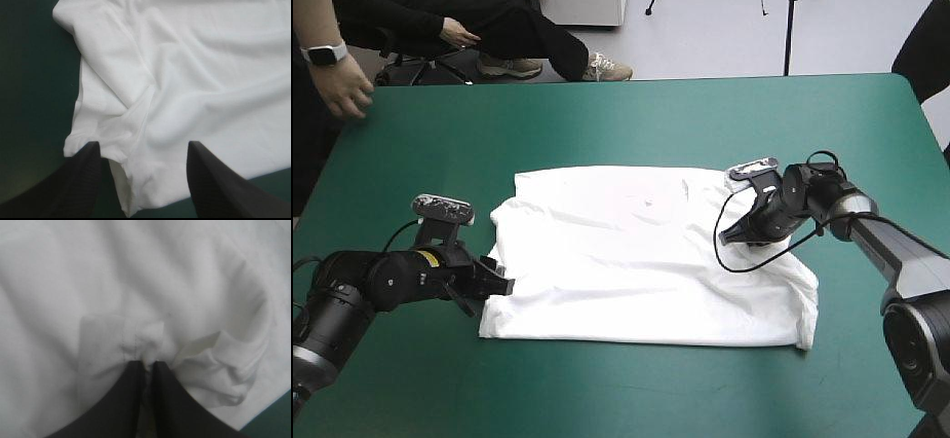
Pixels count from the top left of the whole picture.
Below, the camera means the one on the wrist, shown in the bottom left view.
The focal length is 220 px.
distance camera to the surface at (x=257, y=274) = 117 mm
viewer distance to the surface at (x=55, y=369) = 123 mm
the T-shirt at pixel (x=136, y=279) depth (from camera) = 119 mm
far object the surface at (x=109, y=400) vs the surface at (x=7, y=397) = The surface at (x=7, y=397)
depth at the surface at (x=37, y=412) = 124 mm
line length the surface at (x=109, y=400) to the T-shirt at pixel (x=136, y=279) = 64 mm
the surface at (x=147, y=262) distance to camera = 118 mm
